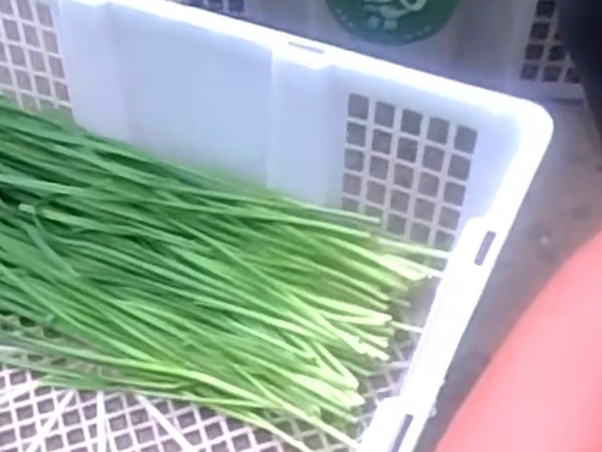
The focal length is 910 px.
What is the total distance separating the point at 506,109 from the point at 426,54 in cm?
24.6

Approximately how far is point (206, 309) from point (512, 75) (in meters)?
0.34

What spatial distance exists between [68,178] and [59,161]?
1.7cm

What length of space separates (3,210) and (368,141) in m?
0.27

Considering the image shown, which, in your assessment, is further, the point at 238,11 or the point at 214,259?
the point at 238,11

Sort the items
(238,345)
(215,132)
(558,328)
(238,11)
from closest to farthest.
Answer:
(558,328)
(238,345)
(215,132)
(238,11)

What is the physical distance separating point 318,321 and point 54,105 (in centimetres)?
27.0

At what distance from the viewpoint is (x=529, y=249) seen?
25.97 inches

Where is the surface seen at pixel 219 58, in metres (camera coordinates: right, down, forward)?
(-0.053, -0.107, 0.594)

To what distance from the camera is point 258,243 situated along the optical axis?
627 millimetres

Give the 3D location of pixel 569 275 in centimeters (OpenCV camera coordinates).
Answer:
(7.4, 1.4, 25.5)

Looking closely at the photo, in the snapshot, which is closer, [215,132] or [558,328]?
[558,328]

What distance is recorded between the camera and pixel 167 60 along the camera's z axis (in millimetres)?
613

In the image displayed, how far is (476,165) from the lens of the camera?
22.05 inches

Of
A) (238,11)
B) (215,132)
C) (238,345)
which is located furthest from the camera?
(238,11)

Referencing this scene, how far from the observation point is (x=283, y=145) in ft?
2.04

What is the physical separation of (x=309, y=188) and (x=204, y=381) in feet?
0.52

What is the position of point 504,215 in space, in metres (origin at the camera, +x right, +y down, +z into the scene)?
(0.104, -0.005, 0.477)

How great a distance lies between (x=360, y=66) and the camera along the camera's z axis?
1.811 feet

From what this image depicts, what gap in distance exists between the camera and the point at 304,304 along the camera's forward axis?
602 mm

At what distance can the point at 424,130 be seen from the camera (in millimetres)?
564

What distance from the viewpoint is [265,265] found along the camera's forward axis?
2.030 ft
